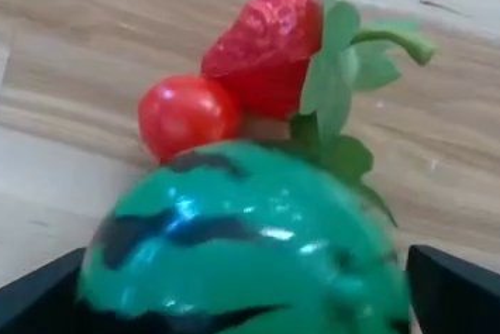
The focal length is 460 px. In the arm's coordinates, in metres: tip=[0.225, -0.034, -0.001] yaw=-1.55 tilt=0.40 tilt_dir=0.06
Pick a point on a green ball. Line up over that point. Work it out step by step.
Green ball: at (244, 289)
Spot straight below the gripper: (257, 266)
Error right in the picture: about -0.004 m
Error up in the picture: about 0.001 m
Picture right, in the arm's axes = (cos(yaw), sin(yaw)) = (cos(-1.55), sin(-1.55)) = (0.021, -1.000)
Picture up, in the arm's axes = (-sin(yaw), cos(yaw)) = (1.000, 0.021)
Move = error right * picture right + error up * picture up = -0.004 * (0.021, -1.000) + 0.001 * (1.000, 0.021) = (0.001, 0.004) m
Goal = tip + move = (0.225, -0.034) + (0.001, 0.004) = (0.226, -0.030) m
Length of the move = sqrt(0.001^2 + 0.004^2) = 0.004 m
Lined up before moving (within 0.02 m)? 0.004 < 0.02, so yes
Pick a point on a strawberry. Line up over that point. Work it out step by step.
Strawberry: at (257, 58)
Spot straight below the gripper: (257, 266)
Error right in the picture: about 0.000 m
Error up in the picture: about 0.048 m
Picture right, in the arm's axes = (cos(yaw), sin(yaw)) = (cos(-1.55), sin(-1.55)) = (0.021, -1.000)
Picture up, in the arm's axes = (-sin(yaw), cos(yaw)) = (1.000, 0.021)
Move = error right * picture right + error up * picture up = 0.000 * (0.021, -1.000) + 0.048 * (1.000, 0.021) = (0.048, 0.001) m
Goal = tip + move = (0.225, -0.034) + (0.048, 0.001) = (0.273, -0.033) m
Length of the move = sqrt(0.048^2 + 0.001^2) = 0.048 m
Lined up before moving (within 0.02 m)? 0.048 >= 0.02, so no
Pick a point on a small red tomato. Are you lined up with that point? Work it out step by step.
Small red tomato: at (188, 110)
Spot straight below the gripper: (257, 266)
Error right in the picture: about -0.016 m
Error up in the picture: about 0.036 m
Picture right, in the arm's axes = (cos(yaw), sin(yaw)) = (cos(-1.55), sin(-1.55)) = (0.021, -1.000)
Picture up, in the arm's axes = (-sin(yaw), cos(yaw)) = (1.000, 0.021)
Move = error right * picture right + error up * picture up = -0.016 * (0.021, -1.000) + 0.036 * (1.000, 0.021) = (0.036, 0.017) m
Goal = tip + move = (0.225, -0.034) + (0.036, 0.017) = (0.261, -0.017) m
Length of the move = sqrt(0.036^2 + 0.017^2) = 0.040 m
Lined up (within 0.02 m)? 0.040 >= 0.02, so no
